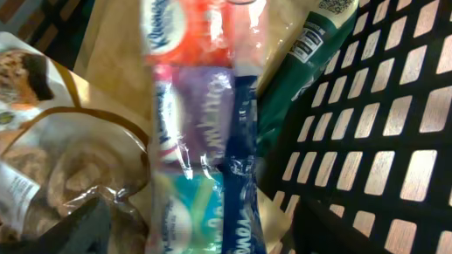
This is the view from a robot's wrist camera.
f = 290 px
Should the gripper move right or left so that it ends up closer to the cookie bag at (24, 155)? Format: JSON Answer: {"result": "left"}
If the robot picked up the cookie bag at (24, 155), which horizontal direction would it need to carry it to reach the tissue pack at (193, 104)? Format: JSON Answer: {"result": "right"}
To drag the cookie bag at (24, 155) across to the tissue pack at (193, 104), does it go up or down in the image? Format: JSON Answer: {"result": "up"}
